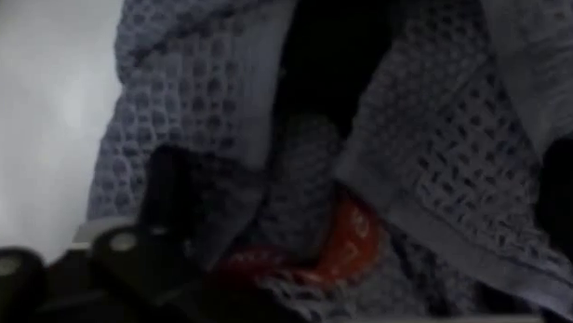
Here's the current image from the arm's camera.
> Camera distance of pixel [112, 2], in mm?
168 mm
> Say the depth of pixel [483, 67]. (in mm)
151 mm
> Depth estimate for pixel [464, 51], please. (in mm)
149 mm
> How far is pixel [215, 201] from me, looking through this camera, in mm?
149 mm
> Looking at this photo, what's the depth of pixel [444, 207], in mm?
161 mm
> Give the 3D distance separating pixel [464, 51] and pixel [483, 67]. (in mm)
6 mm
